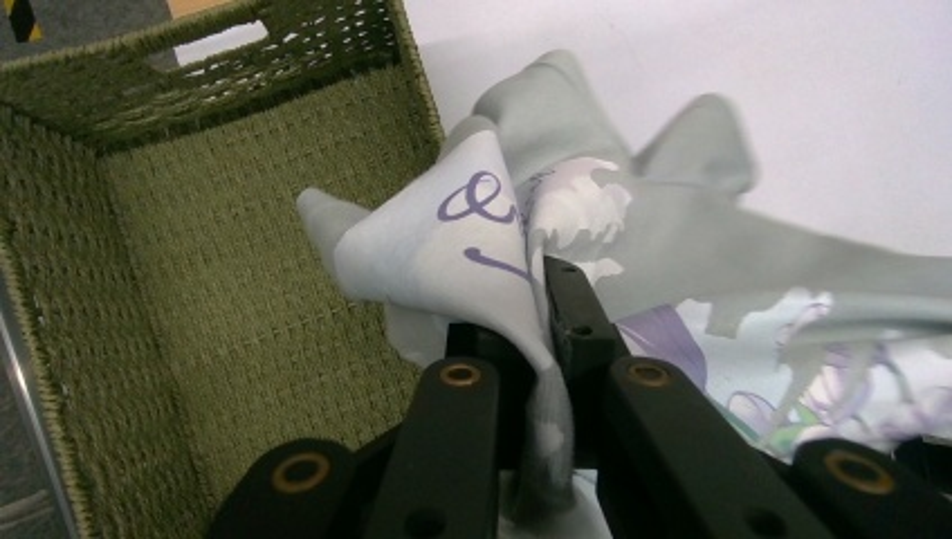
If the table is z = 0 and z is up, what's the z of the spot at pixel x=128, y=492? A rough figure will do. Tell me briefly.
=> Its height is 3 in.
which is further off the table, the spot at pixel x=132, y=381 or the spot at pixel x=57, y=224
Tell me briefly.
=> It's the spot at pixel x=57, y=224.
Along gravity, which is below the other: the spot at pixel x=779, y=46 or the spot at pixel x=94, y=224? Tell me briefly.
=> It's the spot at pixel x=779, y=46.
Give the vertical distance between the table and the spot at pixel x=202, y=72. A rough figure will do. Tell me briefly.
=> It's 2 in up.
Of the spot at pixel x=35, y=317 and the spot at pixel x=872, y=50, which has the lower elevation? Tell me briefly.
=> The spot at pixel x=872, y=50 is lower.
